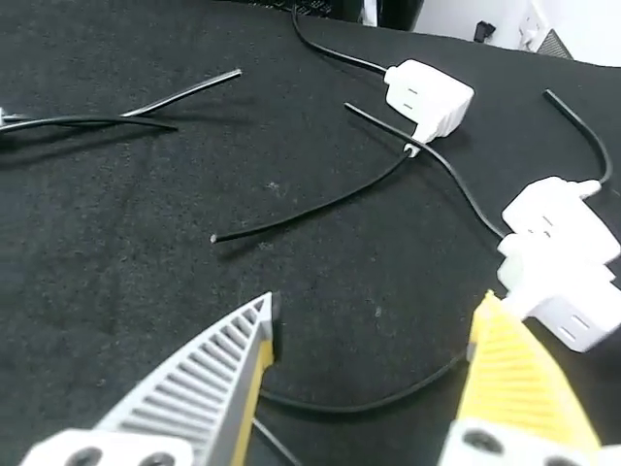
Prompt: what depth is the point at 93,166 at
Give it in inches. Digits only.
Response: 9.0

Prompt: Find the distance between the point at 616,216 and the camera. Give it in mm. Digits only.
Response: 262

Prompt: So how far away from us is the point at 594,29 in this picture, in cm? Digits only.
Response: 103.8

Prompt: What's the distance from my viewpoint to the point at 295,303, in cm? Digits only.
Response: 19.5

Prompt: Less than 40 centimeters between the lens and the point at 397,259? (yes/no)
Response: yes

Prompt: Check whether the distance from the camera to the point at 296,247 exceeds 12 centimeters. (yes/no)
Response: yes

